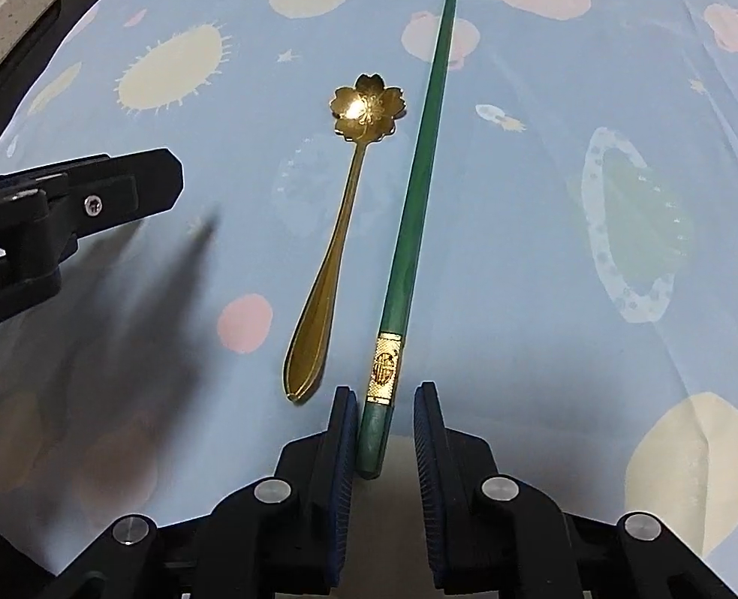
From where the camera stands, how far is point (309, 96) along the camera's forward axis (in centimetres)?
17.7

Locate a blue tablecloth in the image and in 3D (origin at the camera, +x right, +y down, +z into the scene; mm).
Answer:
(646, 31), at (128, -124, 161)

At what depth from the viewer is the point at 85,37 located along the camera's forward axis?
252mm

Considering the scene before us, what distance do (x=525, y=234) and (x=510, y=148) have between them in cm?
3.5

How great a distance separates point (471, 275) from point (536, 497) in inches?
3.01

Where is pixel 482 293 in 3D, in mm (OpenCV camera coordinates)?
(33, -2, 133)

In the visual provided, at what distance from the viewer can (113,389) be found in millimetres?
144

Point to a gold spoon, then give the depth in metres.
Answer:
(343,227), 0.151 metres

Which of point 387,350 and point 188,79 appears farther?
point 188,79

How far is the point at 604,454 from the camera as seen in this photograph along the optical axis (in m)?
0.108

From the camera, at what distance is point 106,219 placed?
0.343ft

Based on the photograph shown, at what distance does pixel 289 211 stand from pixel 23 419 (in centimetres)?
13.9

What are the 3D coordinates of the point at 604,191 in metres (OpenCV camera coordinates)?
(0.078, -0.036, 0.137)

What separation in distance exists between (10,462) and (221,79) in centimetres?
19.5

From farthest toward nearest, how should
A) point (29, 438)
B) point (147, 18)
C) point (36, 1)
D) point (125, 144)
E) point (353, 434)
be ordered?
point (36, 1) → point (147, 18) → point (125, 144) → point (29, 438) → point (353, 434)

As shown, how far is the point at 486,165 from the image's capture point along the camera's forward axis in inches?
5.85

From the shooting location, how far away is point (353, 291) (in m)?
0.141

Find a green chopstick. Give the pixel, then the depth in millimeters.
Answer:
(419,174), 152 millimeters

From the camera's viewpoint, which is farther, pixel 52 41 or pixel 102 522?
pixel 52 41

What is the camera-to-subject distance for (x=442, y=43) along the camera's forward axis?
17.6 centimetres
